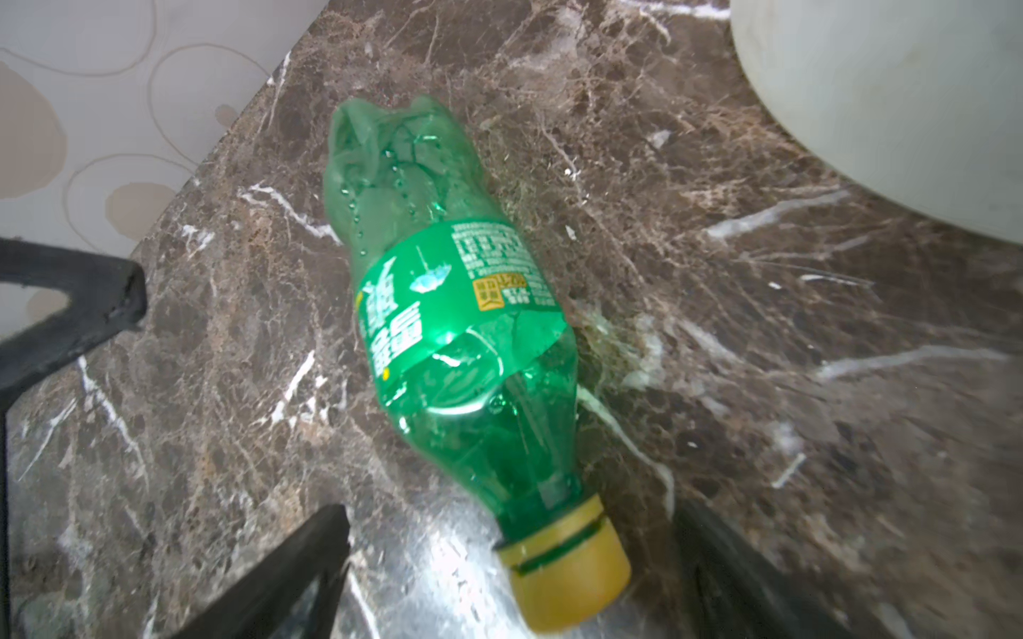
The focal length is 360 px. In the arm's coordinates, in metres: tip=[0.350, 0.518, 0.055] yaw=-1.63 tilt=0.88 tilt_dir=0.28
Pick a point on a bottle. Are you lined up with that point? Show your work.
Bottle: at (463, 327)
Spot straight below the gripper: (507, 520)
Gap right in the picture: about -0.003 m
Gap up in the picture: about 0.044 m
Picture right, in the arm's axes = (cos(yaw), sin(yaw)) = (cos(-1.63), sin(-1.63)) = (-0.059, -0.998)
Picture up, in the arm's axes = (-sin(yaw), cos(yaw)) = (0.998, -0.059)
Move = gap right * picture right + gap up * picture up = -0.003 * (-0.059, -0.998) + 0.044 * (0.998, -0.059) = (0.044, 0.000) m
Target = tip + move = (0.350, 0.518) + (0.044, 0.000) = (0.394, 0.518) m
Length of the move = sqrt(0.044^2 + 0.000^2) = 0.044 m
Lined up (within 0.02 m)? 0.044 >= 0.02, so no
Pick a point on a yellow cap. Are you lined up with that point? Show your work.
Yellow cap: at (566, 589)
Spot straight below the gripper: (507, 520)
Gap right in the picture: about 0.015 m
Gap up in the picture: about -0.013 m
Picture right, in the arm's axes = (cos(yaw), sin(yaw)) = (cos(-1.63), sin(-1.63)) = (-0.059, -0.998)
Picture up, in the arm's axes = (-sin(yaw), cos(yaw)) = (0.998, -0.059)
Move = gap right * picture right + gap up * picture up = 0.015 * (-0.059, -0.998) + (-0.013) * (0.998, -0.059) = (-0.014, -0.014) m
Target = tip + move = (0.350, 0.518) + (-0.014, -0.014) = (0.336, 0.504) m
Length of the move = sqrt((-0.014)^2 + (-0.014)^2) = 0.01980 m
Lined up (within 0.02 m)? 0.01980 < 0.02, so yes
